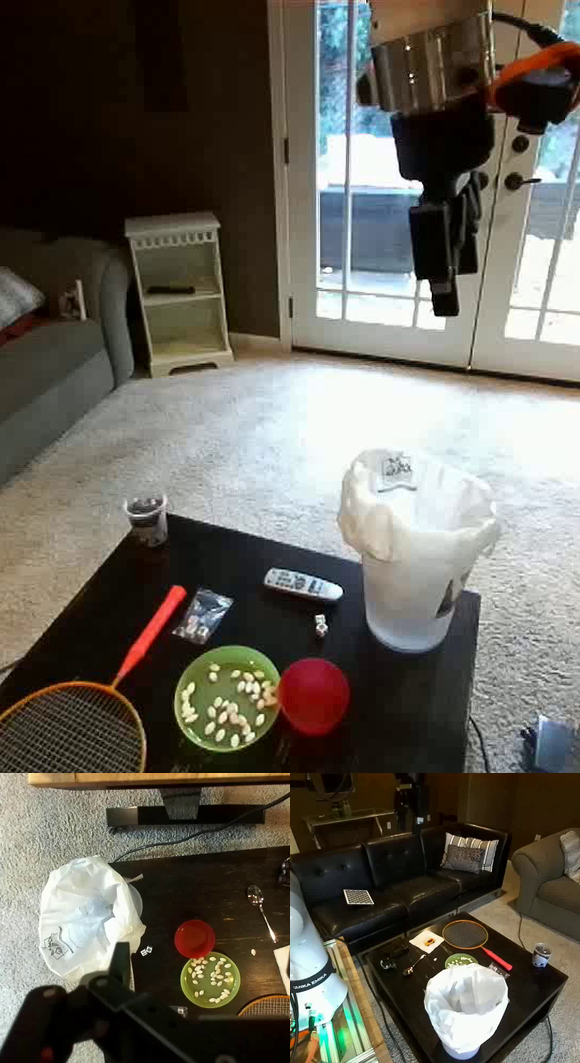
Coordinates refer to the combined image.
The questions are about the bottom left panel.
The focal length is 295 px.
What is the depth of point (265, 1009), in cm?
92.2
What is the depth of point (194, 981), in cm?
94.4
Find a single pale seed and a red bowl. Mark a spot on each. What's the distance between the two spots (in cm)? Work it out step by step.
Single pale seed: at (252, 951), depth ≈ 91.5 cm
Red bowl: at (194, 939), depth ≈ 92.4 cm
Gap across the image ≈ 18.5 cm
Depth gap = 92.4 - 91.5 = 0.9 cm
Straight-line distance = √(gap across the image² + depth gap²) = √(18.5² + 0.9²) = 18.5 cm
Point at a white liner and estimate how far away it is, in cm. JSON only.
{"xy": [87, 915], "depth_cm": 68.0}
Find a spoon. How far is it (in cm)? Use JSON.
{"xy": [262, 909], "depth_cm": 89.1}
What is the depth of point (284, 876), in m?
0.85
